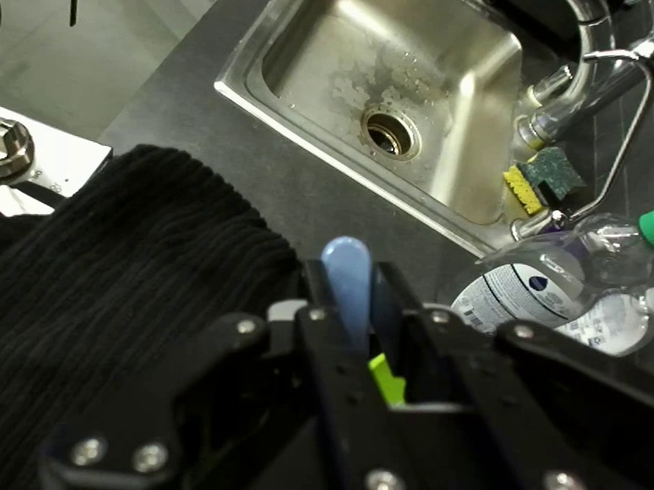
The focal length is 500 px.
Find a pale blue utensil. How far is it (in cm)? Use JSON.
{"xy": [351, 303], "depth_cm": 15.9}
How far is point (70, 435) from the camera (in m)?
0.084
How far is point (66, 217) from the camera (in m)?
0.210
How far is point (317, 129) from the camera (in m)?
0.584
